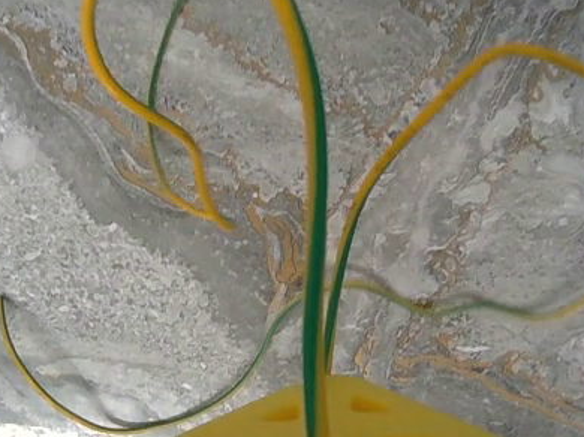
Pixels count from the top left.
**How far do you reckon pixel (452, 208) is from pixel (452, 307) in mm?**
32

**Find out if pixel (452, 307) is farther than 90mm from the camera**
yes

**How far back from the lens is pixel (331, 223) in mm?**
185

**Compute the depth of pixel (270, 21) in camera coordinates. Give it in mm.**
178

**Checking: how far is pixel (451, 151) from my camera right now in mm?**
178

